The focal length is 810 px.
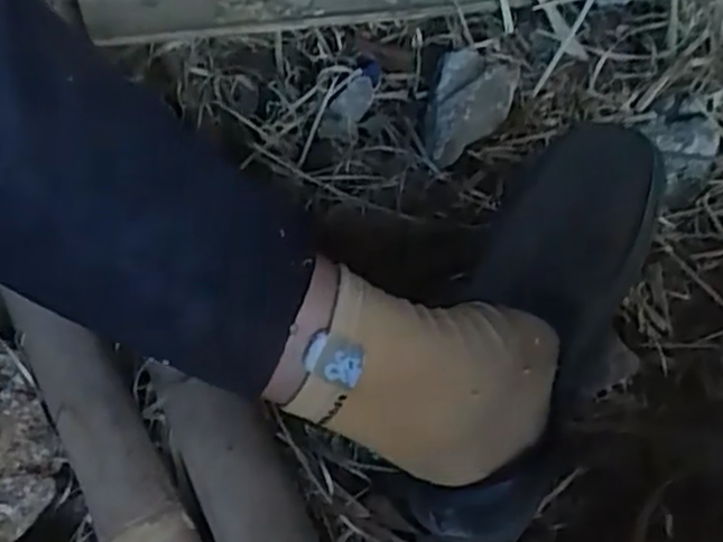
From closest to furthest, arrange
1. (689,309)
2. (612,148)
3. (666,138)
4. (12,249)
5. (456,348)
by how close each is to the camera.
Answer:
(12,249) → (456,348) → (612,148) → (689,309) → (666,138)

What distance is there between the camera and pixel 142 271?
0.37 meters

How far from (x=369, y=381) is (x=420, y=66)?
31.2 centimetres

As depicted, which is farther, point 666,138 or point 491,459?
point 666,138

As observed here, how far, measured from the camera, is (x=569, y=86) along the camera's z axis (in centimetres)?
64.4

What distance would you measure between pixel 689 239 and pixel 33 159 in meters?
0.45

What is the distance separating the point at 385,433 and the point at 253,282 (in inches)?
4.30

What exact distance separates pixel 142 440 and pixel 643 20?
486 millimetres

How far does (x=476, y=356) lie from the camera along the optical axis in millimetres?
427

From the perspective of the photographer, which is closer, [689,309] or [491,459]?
[491,459]

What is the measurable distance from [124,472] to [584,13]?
0.48 metres

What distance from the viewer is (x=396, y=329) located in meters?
0.43

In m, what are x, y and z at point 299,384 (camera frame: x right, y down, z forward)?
(-0.032, 0.059, 0.422)

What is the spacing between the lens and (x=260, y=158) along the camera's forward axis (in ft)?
1.81

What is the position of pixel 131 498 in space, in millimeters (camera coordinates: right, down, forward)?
(-126, 125, 442)

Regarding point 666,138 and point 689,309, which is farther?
point 666,138

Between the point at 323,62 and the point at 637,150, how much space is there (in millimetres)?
237

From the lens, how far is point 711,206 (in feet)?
2.01

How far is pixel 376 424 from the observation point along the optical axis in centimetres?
43.3

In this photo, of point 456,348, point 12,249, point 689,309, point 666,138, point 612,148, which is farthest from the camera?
point 666,138

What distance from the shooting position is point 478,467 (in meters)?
0.44

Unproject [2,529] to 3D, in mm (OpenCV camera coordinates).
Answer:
(-200, 144, 448)

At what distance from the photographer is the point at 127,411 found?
18.26 inches
